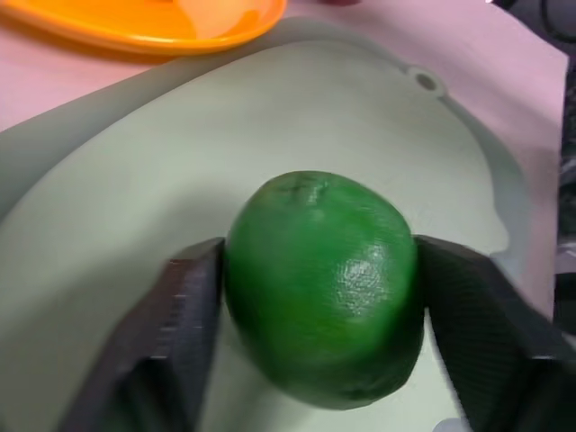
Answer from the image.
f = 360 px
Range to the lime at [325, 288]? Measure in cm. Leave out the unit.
7.7
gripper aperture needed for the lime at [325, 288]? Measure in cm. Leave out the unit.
5.0
